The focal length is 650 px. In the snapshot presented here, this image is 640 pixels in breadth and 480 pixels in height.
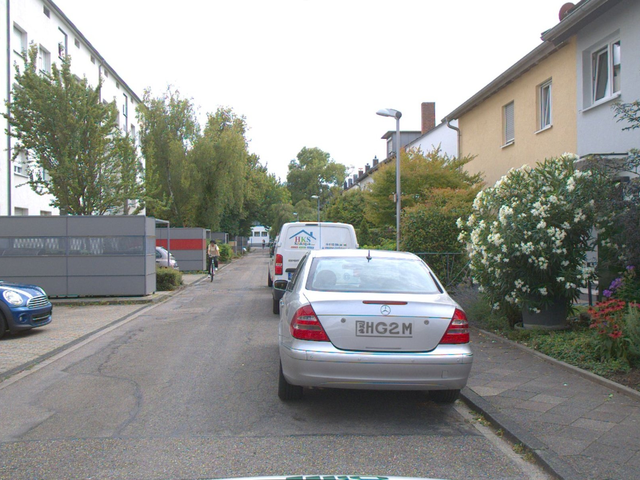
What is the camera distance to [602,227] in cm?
1011

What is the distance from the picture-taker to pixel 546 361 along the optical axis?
7.91 meters

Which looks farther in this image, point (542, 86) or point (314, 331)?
point (542, 86)

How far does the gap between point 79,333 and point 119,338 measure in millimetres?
1217

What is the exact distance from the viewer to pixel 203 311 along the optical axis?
14.8 meters

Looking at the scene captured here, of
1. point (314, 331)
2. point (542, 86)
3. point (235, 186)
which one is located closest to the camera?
point (314, 331)

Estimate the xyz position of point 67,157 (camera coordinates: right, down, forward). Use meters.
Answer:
(-8.63, -2.68, 21.87)

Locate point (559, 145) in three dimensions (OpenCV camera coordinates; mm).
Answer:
(5965, -2266, 16290)

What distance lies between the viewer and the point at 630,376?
22.1 feet

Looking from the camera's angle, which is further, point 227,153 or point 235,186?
point 235,186

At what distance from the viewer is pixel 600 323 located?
7.48 m

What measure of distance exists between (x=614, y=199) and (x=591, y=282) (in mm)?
1985

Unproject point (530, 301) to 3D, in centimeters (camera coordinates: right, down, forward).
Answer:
(301, 84, 935)

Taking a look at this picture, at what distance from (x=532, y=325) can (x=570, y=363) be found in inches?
94.3

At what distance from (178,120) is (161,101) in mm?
1790

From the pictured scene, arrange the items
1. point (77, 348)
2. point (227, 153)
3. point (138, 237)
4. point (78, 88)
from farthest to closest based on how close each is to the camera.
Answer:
1. point (227, 153)
2. point (78, 88)
3. point (138, 237)
4. point (77, 348)

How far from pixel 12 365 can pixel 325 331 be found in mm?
5114

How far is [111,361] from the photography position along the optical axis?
8.58 metres

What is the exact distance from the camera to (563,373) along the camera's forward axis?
7.29 meters

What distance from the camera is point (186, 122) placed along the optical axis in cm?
4868

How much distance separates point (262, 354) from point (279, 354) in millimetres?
255

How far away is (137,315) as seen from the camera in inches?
570

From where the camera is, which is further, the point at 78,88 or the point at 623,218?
the point at 78,88
